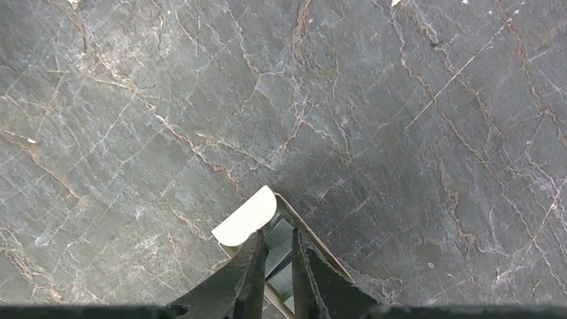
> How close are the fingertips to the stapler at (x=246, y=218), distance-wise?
Measured at the fingertips, my distance to the stapler at (x=246, y=218) is 1.5 cm.
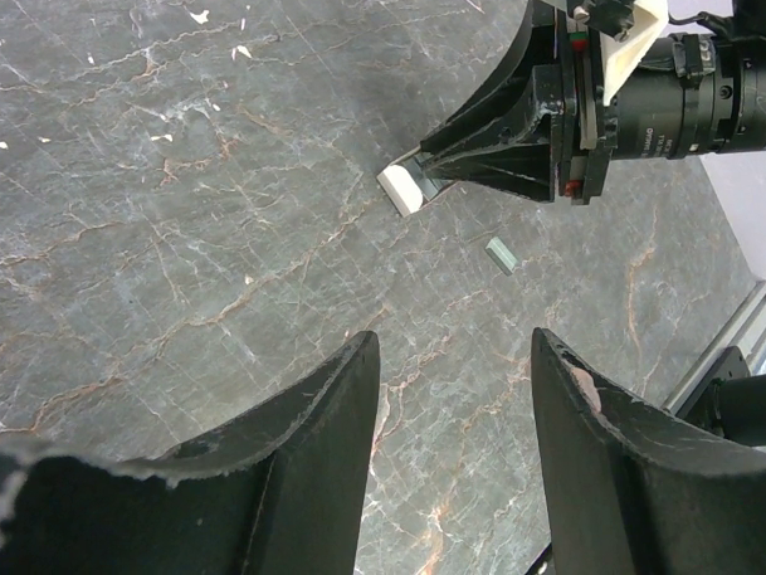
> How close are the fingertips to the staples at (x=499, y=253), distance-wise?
Measured at the fingertips, my distance to the staples at (x=499, y=253) is 23.6 cm.
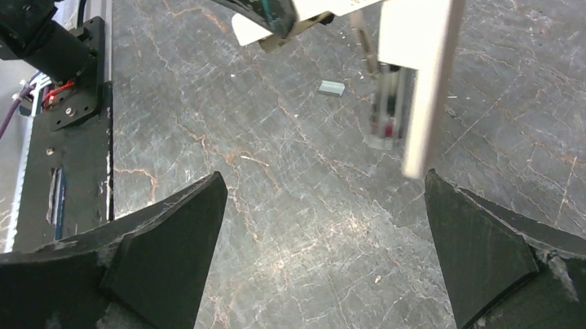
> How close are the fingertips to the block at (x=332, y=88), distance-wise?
Measured at the fingertips, my distance to the block at (x=332, y=88) is 21.1 cm.
